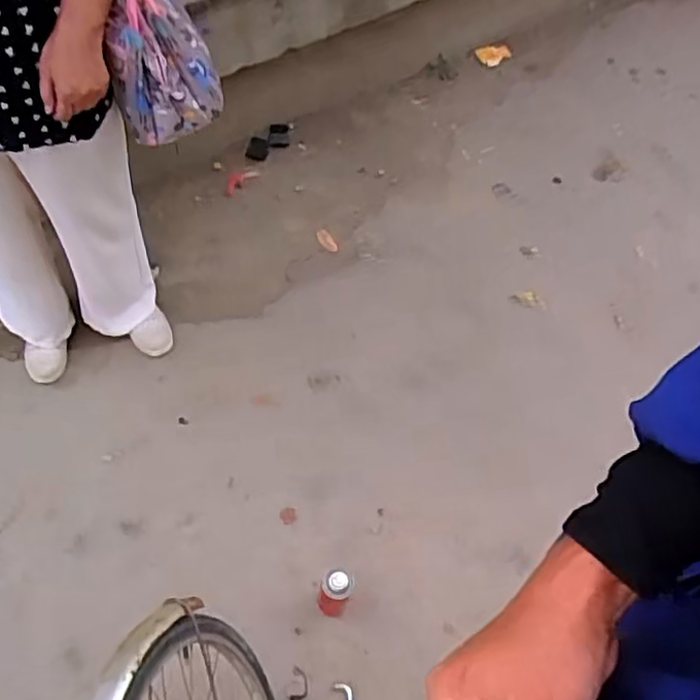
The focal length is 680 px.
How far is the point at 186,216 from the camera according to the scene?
66.33 inches

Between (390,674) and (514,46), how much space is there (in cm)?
185.8

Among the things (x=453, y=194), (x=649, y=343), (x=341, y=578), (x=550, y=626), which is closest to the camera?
(x=550, y=626)

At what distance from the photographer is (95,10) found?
859mm

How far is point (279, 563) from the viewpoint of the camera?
128.6cm

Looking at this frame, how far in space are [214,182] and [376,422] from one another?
0.756m

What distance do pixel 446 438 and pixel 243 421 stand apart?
440 millimetres

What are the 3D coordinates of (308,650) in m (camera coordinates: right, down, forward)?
(-0.077, 0.554, 1.221)

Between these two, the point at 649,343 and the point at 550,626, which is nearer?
the point at 550,626

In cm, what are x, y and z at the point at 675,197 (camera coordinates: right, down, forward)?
(85.1, -39.7, 194.7)

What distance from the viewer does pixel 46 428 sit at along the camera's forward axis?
4.383ft

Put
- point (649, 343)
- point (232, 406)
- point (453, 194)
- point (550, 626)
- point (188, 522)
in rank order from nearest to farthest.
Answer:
point (550, 626), point (188, 522), point (232, 406), point (649, 343), point (453, 194)

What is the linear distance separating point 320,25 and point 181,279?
0.694 meters

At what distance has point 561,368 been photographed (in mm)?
1615

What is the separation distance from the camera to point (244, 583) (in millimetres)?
1256

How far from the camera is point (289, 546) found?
4.290 ft

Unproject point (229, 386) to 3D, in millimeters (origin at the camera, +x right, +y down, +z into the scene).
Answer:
(-265, 80, 1463)

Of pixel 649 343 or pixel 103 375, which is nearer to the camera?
pixel 103 375

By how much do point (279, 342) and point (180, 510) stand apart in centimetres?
43.7

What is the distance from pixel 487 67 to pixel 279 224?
866 millimetres

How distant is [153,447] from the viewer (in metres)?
1.381

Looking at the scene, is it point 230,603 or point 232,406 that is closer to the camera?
point 230,603

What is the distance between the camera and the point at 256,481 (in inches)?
53.67
